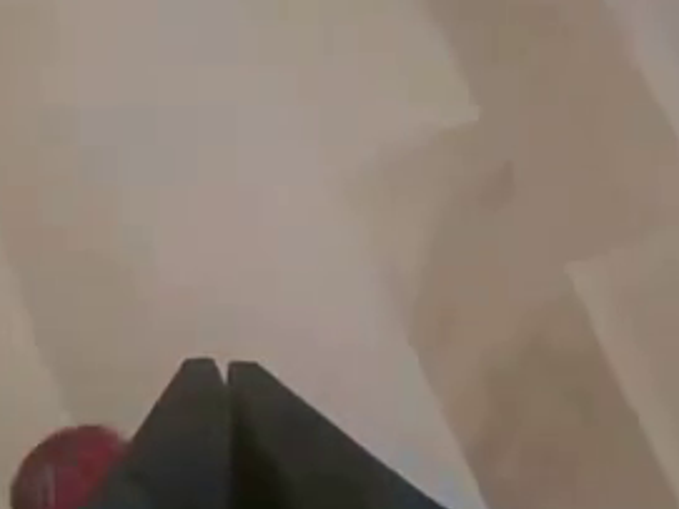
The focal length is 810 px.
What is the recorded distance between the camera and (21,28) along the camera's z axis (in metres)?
0.225

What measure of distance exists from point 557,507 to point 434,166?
9.8 centimetres

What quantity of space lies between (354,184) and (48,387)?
102 millimetres

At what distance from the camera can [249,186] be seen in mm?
230

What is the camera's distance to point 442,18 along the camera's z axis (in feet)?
0.826

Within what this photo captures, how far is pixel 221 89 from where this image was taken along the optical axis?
0.768 feet

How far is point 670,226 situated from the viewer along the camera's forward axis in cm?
25.2

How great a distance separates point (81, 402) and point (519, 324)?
0.400 ft

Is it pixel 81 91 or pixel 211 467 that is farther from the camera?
pixel 81 91

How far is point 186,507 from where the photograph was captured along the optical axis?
65 millimetres

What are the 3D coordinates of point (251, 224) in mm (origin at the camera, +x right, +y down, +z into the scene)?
(-25, -8, 228)

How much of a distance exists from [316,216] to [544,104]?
75mm

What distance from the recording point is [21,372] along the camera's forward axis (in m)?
0.207

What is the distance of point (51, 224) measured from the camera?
0.709 feet

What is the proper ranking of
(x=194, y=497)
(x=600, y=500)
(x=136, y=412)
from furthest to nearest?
(x=600, y=500)
(x=136, y=412)
(x=194, y=497)

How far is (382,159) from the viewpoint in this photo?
24.0 cm

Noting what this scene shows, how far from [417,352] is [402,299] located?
0.015 m

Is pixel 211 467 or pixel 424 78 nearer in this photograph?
pixel 211 467

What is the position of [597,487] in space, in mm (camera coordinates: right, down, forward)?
(67, 62, 233)

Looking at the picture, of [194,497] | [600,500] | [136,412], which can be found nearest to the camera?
[194,497]

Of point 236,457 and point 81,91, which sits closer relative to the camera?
point 236,457

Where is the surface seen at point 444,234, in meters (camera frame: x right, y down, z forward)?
(0.028, -0.006, 0.239)

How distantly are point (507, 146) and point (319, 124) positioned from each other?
5.4cm
